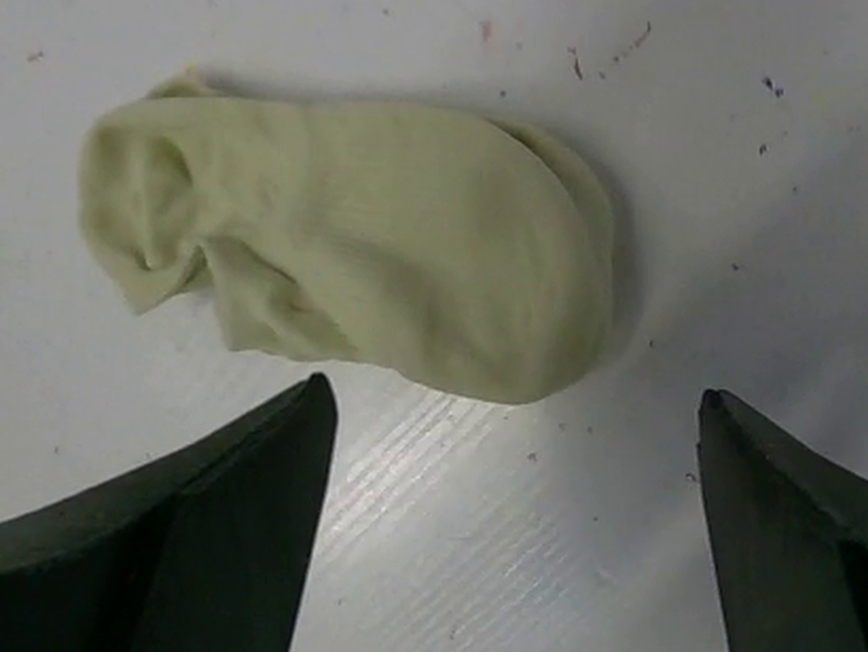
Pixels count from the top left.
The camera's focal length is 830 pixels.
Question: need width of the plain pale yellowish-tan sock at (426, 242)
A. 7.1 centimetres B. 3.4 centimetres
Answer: A

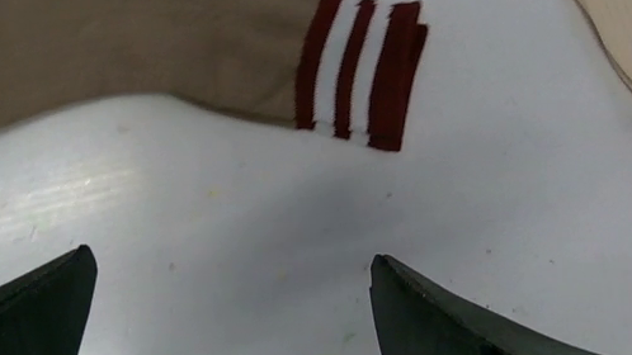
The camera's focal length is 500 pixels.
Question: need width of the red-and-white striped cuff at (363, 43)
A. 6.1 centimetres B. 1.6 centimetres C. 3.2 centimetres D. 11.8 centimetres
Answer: A

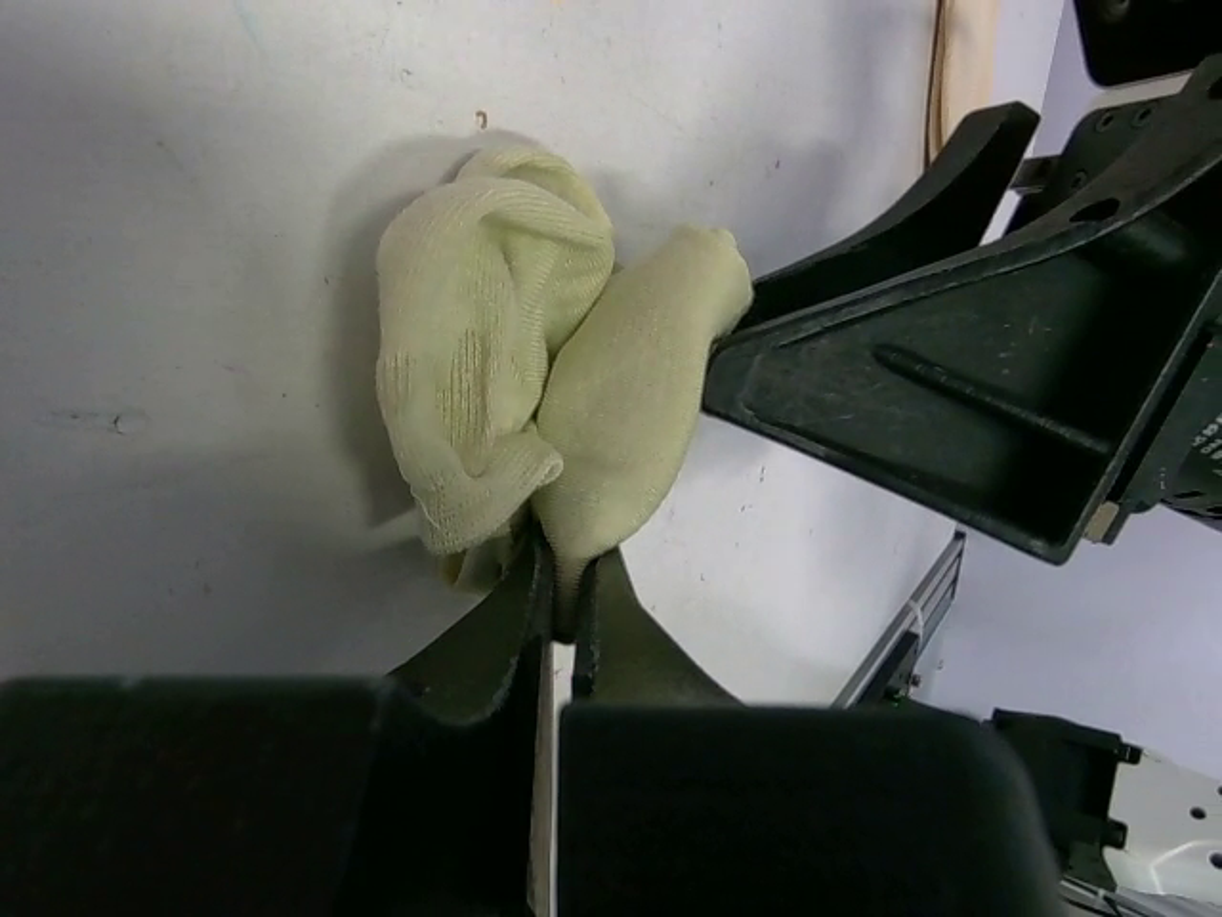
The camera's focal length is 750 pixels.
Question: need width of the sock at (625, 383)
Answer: 2.8 centimetres.

